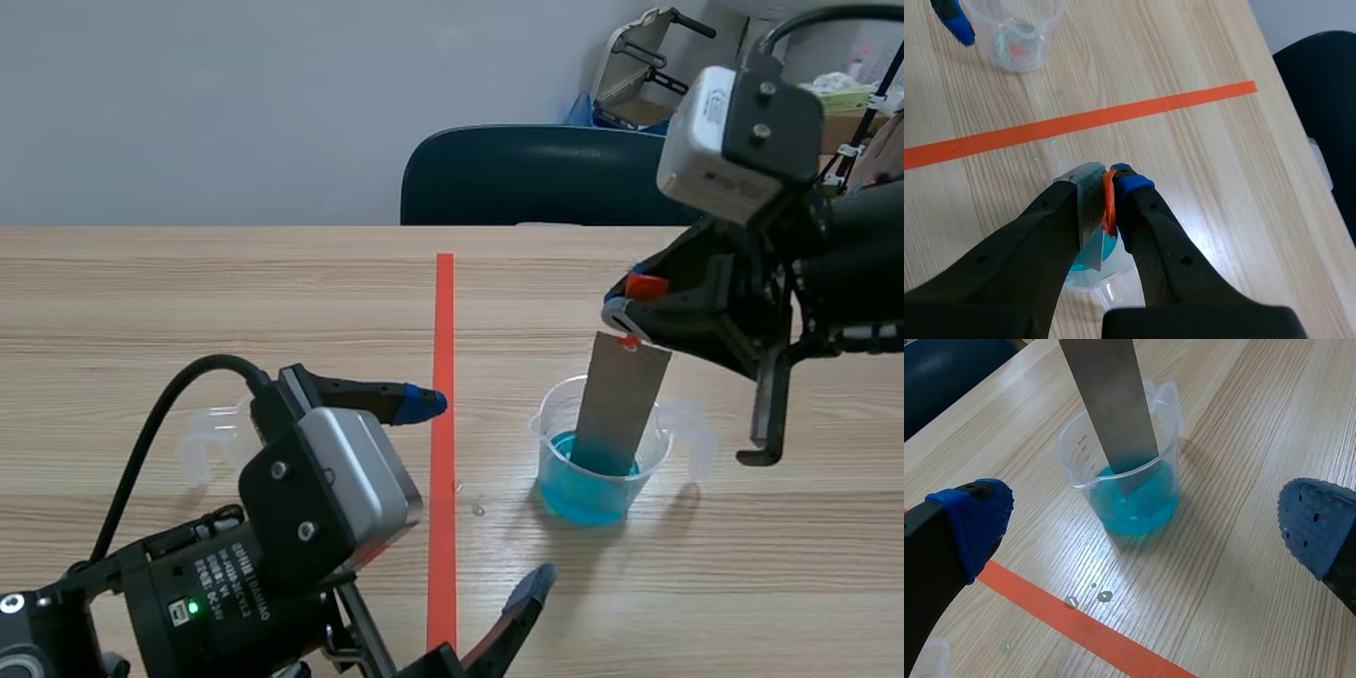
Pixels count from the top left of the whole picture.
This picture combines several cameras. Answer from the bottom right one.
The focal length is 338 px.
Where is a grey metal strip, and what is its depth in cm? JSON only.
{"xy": [1112, 387], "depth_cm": 21.5}
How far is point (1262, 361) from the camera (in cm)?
41.8
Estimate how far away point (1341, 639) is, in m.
0.202
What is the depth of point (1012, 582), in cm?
28.9
